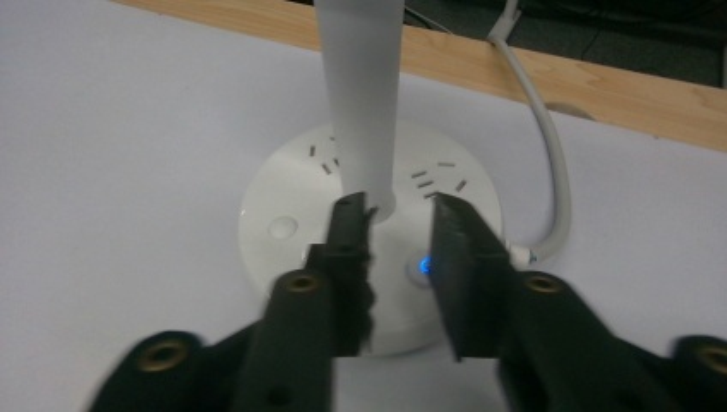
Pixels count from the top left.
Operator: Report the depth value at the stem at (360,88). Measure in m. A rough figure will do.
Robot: 0.11
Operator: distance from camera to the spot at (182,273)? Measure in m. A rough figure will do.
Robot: 0.18
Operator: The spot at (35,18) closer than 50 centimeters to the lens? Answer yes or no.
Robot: yes
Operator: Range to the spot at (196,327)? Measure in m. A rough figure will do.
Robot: 0.16
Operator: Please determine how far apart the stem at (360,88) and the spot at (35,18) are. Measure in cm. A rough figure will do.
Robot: 40
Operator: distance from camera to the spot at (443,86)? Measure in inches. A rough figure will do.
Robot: 10
